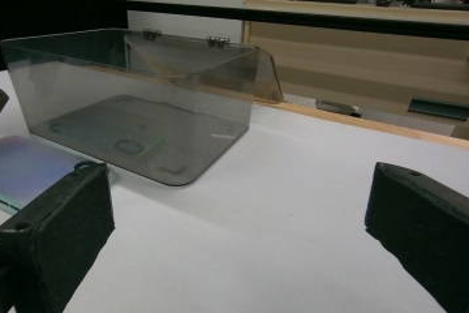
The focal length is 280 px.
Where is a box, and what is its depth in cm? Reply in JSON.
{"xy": [137, 97], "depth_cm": 21.8}
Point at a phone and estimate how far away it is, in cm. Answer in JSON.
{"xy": [4, 172], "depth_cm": 25.6}
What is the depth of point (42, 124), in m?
0.300
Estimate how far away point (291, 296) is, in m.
0.164
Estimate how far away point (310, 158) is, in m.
0.303
